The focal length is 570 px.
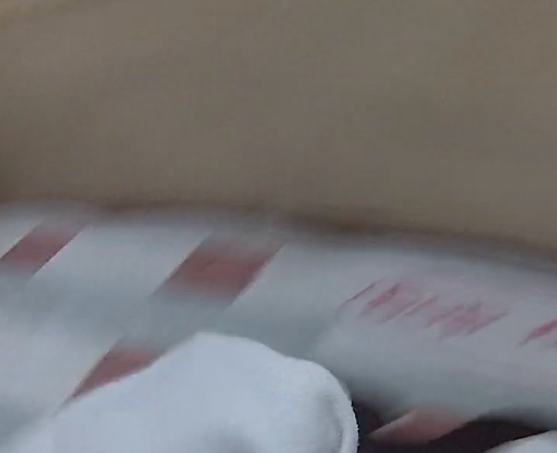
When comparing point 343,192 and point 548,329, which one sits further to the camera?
point 343,192

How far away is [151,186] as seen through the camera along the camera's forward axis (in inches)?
21.58

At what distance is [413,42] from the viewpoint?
38.6 centimetres

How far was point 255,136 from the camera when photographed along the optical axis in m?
0.477

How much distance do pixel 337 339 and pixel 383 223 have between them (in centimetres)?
13.9

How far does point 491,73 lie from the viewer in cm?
37.3

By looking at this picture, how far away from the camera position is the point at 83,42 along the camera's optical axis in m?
0.493

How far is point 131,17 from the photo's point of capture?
0.461 meters

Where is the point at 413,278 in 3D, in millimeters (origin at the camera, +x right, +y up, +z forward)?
(97, -35, 401)

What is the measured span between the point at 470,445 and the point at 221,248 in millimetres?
265

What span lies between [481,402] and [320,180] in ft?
0.769

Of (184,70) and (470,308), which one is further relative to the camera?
(184,70)

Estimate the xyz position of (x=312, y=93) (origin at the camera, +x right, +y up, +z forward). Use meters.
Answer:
(0.025, 0.105, 0.438)

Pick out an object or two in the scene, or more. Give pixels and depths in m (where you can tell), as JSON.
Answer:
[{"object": "pale blue fleece garment", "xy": [224, 418]}, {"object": "beige padded wall", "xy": [394, 63], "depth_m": 0.400}]

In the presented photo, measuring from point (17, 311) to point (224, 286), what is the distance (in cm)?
18.1

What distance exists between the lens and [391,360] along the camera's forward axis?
1.098 feet

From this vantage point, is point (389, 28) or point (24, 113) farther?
point (24, 113)

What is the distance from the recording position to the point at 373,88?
41.6 centimetres
